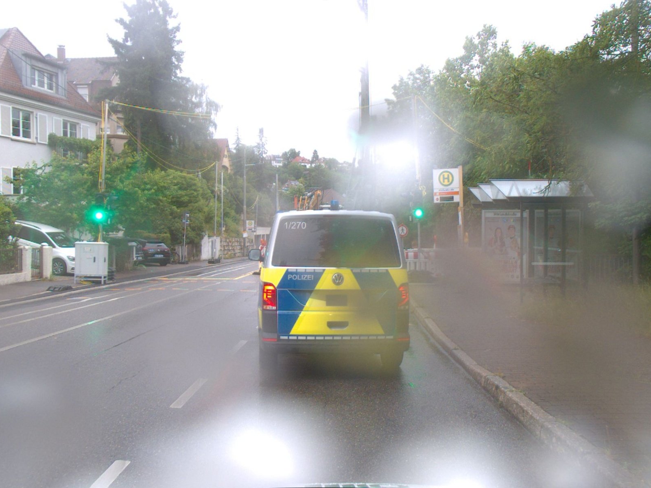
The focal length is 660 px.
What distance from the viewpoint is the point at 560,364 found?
311 inches

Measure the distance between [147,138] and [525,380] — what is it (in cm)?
4786

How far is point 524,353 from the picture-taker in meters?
8.81

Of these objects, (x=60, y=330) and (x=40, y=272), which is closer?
(x=60, y=330)

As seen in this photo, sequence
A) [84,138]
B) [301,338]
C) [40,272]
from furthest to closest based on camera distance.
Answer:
1. [84,138]
2. [40,272]
3. [301,338]

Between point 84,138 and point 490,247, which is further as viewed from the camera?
point 84,138

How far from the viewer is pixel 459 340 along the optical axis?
10180mm

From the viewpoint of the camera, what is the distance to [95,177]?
91.3ft

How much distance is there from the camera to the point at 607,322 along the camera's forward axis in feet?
35.8

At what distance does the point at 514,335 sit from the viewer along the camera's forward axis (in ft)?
34.0

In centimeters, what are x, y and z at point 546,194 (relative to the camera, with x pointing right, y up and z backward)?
(467, 99, -1392)

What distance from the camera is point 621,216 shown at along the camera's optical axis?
1811 centimetres

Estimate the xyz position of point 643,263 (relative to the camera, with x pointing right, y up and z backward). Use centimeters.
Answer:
(954, -55, -1972)

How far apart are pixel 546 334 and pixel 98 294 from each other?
13135mm

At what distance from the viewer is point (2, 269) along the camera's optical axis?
2009 cm

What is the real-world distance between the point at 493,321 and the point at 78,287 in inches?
531

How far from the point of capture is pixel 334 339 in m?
7.54

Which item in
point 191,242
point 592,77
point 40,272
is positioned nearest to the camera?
point 592,77

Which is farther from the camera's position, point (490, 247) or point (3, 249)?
point (3, 249)

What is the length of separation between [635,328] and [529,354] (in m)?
2.76

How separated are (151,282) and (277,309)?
1775 cm

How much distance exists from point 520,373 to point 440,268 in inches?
639

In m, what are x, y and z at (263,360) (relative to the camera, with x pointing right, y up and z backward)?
(-0.71, -1.28, -7.57)
